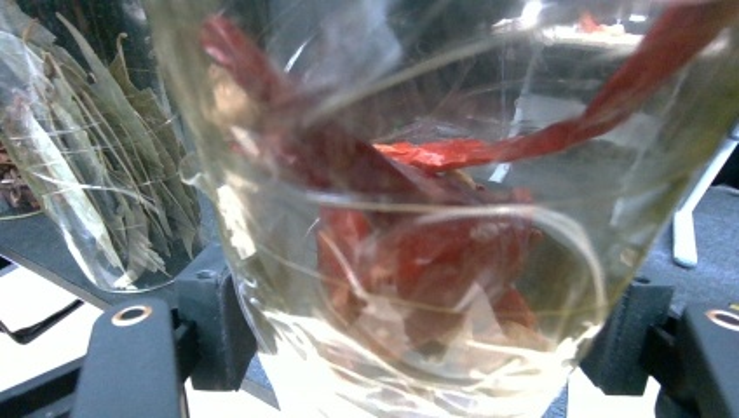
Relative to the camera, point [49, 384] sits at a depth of 5.8 cm.
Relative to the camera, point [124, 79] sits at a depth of 15.3 cm.
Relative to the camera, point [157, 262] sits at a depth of 18.5 cm.
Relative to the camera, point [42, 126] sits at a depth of 14.4 cm.
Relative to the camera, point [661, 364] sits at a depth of 6.7 cm.
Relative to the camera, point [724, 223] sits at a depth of 161.6 cm.
